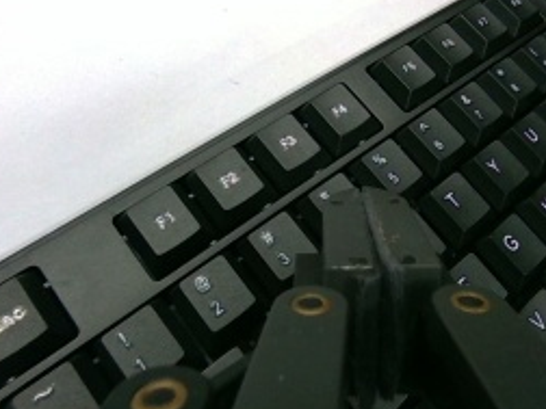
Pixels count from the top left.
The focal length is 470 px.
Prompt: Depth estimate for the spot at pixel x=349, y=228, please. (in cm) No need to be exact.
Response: Around 9 centimeters.

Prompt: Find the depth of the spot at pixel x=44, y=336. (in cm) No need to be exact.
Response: Around 10 centimeters.

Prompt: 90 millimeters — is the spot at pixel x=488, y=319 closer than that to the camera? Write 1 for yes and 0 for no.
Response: 1

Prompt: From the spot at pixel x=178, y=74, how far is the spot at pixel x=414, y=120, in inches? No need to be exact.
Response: Just about 3 inches.

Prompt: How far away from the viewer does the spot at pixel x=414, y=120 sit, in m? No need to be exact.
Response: About 0.14 meters from the camera.

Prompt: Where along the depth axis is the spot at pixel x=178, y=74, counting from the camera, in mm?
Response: Looks like 160 millimeters.

